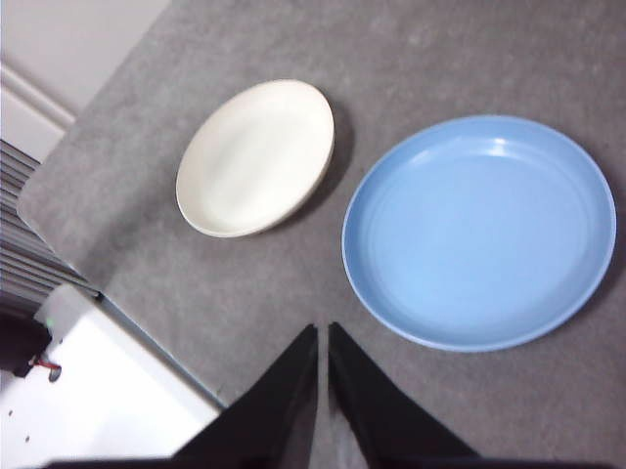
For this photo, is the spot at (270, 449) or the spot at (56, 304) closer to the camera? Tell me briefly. That's the spot at (270, 449).
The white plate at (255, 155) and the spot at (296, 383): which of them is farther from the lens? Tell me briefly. Farther: the white plate at (255, 155)
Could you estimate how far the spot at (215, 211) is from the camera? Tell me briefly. Estimated at 488 mm.
